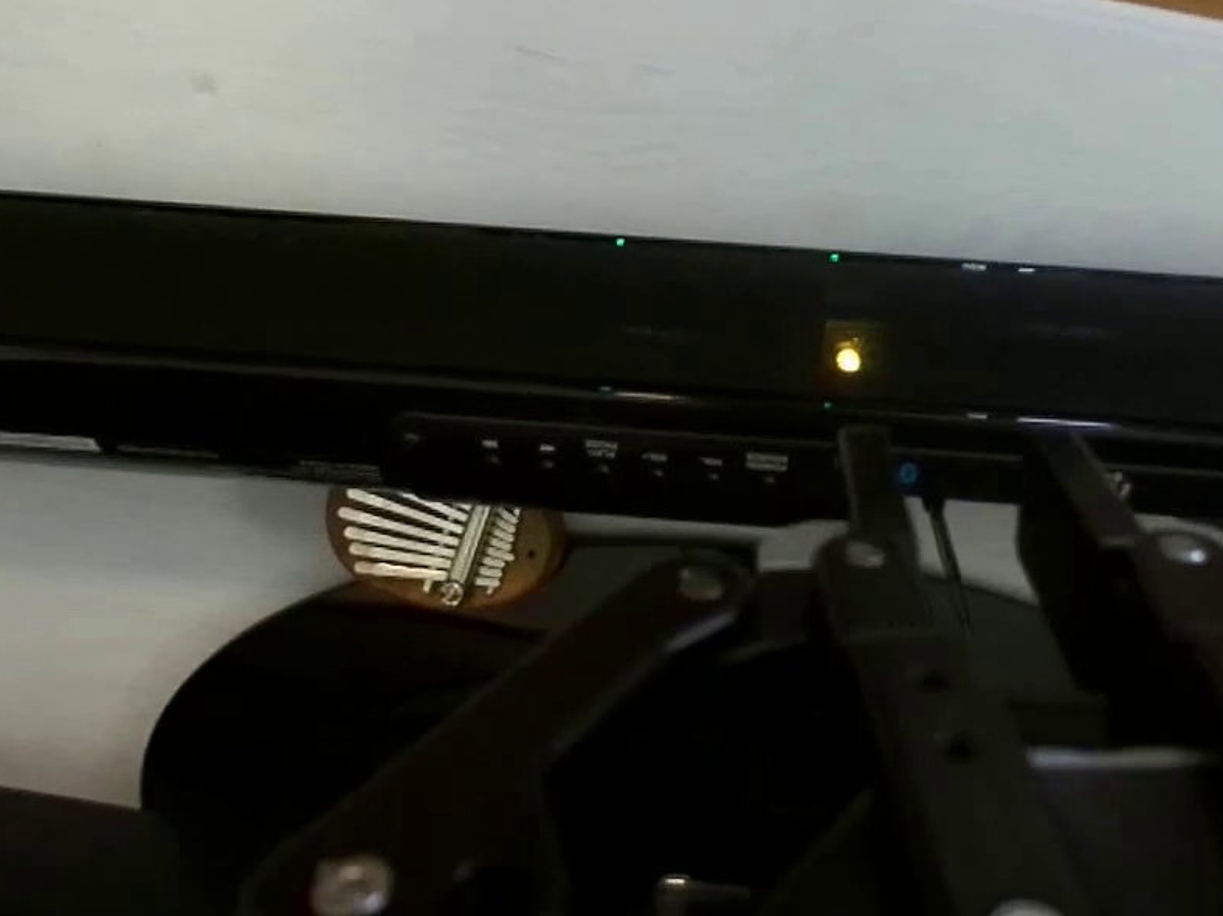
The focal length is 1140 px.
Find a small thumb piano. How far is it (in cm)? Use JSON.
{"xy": [442, 549], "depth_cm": 33.1}
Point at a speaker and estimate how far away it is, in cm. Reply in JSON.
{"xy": [349, 284], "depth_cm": 28.6}
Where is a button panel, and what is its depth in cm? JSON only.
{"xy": [627, 458], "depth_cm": 26.5}
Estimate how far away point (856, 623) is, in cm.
11.0
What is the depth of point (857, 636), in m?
0.11
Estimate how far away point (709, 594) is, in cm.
11.8
